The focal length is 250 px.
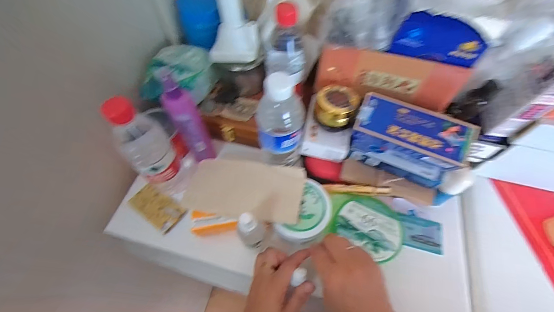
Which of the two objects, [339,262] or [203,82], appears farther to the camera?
[203,82]

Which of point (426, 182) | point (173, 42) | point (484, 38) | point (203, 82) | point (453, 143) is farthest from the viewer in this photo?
point (173, 42)

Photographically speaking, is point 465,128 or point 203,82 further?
point 203,82

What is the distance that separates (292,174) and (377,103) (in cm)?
16.3

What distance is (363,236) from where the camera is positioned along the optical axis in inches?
14.23

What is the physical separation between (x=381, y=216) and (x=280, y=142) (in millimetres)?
190

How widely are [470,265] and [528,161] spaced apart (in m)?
0.240

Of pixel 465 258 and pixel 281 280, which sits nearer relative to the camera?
pixel 281 280

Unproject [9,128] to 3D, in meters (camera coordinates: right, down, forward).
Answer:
(-0.124, -0.013, 0.115)

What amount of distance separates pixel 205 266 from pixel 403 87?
0.561 meters

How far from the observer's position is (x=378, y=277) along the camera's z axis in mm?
290

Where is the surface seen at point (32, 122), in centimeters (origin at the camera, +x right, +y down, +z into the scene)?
(-14.7, -2.0, 15.0)

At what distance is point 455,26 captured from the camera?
292 millimetres

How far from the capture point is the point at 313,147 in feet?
1.335

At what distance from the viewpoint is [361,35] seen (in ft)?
1.043

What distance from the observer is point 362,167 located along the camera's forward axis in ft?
1.316

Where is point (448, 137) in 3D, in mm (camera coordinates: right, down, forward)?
(238, -26, 346)

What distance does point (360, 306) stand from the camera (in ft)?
0.883

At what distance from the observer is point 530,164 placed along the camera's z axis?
0.464m

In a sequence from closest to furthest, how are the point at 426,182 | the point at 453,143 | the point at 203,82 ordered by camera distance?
the point at 453,143 < the point at 426,182 < the point at 203,82

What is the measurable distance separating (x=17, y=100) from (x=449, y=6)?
425 millimetres

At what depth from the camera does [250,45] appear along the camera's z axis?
0.432 meters

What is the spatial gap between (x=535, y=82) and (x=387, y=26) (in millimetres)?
205
